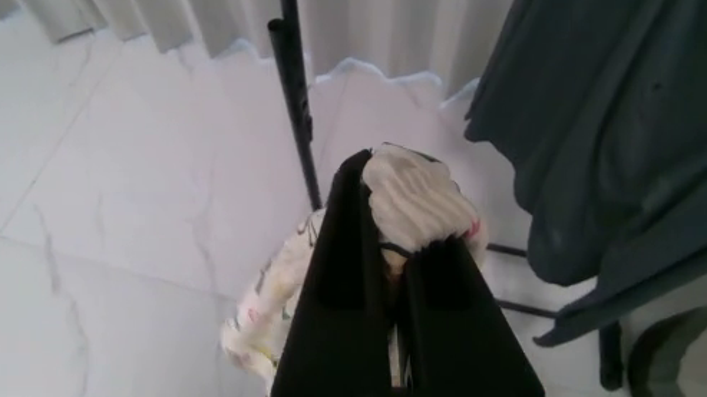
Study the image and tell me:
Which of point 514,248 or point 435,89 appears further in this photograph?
point 435,89

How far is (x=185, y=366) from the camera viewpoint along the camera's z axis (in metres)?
1.075

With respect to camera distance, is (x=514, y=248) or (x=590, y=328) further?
(x=514, y=248)

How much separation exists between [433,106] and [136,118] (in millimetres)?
905

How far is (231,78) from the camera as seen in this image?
1.457 meters

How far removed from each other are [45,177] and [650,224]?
1.432 metres

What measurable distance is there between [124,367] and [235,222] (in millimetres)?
426

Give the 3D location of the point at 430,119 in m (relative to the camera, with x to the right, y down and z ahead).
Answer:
(0.231, -0.237, 1.397)

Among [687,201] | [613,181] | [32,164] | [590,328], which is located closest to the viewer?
[687,201]

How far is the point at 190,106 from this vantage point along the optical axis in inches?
55.21

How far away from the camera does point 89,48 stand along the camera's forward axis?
4.939 feet

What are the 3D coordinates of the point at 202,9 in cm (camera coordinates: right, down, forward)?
(-44.8, -56.3, 133.9)

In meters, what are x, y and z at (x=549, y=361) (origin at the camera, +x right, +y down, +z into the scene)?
(0.450, 0.374, 1.095)

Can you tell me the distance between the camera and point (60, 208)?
1.245m

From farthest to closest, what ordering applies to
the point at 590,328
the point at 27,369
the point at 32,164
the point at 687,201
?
the point at 32,164
the point at 27,369
the point at 590,328
the point at 687,201

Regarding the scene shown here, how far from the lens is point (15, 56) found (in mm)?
1485

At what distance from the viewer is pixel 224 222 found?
123.7 cm

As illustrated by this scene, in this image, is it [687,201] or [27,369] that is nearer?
[687,201]

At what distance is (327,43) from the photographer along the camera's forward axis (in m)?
1.381

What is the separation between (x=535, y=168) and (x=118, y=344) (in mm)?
994

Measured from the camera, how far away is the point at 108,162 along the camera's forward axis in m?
1.312

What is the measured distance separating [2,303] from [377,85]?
1178 millimetres

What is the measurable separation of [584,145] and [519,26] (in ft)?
0.645
